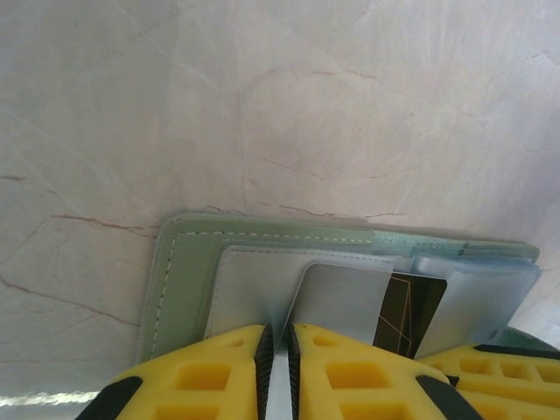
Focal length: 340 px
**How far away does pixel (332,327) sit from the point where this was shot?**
About 0.100 m.

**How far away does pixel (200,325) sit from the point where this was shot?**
About 0.082 m.

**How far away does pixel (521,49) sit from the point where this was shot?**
About 0.099 m.

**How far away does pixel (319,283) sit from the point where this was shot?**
About 0.093 m.

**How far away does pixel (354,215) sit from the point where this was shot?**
About 0.094 m.

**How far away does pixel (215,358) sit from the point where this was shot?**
About 0.070 m.

